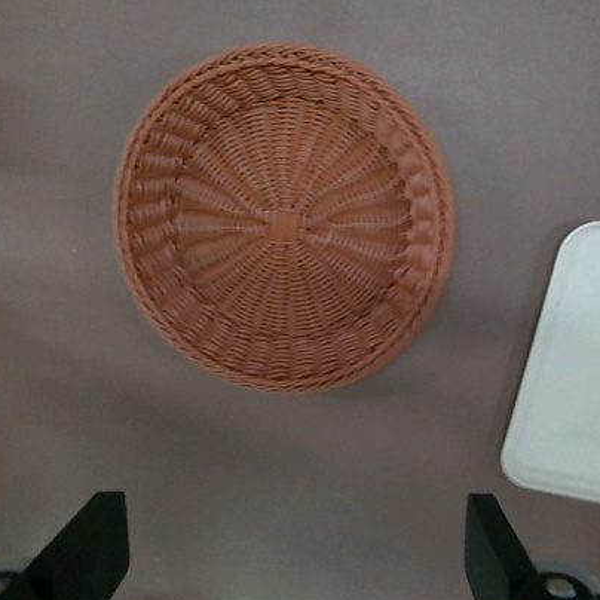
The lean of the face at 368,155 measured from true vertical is 84 degrees.
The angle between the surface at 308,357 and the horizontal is 47 degrees.
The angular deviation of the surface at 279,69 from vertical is 27 degrees.
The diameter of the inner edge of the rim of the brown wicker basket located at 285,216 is 27 cm.
